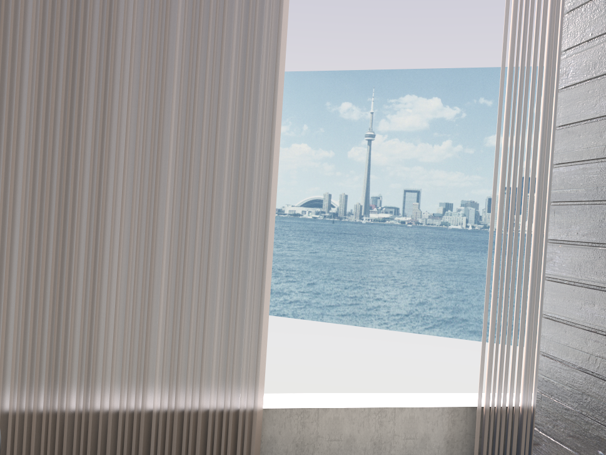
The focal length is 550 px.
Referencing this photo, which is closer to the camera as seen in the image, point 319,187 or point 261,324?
point 261,324

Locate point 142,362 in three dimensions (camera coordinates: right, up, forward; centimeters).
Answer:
(-59, -50, 207)

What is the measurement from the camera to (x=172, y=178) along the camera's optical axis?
2067 millimetres

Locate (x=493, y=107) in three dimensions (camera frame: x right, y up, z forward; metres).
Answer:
(10.17, 6.42, 29.57)

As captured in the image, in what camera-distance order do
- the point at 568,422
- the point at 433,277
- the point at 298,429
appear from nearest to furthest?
the point at 568,422 → the point at 298,429 → the point at 433,277

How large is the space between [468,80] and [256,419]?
100 feet

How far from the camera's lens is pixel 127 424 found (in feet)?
6.71

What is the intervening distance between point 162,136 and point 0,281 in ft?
2.50

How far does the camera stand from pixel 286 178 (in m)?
33.2

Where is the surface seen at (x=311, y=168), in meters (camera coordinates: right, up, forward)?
(0.52, 3.51, 32.75)

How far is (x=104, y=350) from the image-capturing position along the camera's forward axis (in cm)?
202

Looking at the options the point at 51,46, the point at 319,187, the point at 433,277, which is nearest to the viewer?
the point at 51,46

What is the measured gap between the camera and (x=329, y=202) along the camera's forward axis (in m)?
32.4

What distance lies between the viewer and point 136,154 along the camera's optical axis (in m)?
2.03

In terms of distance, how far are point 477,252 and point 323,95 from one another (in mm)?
12536

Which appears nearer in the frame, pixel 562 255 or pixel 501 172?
pixel 562 255

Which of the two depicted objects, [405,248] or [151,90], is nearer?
[151,90]

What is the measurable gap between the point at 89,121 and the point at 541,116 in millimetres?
1853

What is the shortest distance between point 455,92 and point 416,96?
6.97 feet

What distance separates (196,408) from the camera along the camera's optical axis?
6.94ft

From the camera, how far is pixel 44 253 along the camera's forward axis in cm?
197

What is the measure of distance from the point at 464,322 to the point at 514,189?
29211mm

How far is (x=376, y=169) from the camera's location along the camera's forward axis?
31.5 m
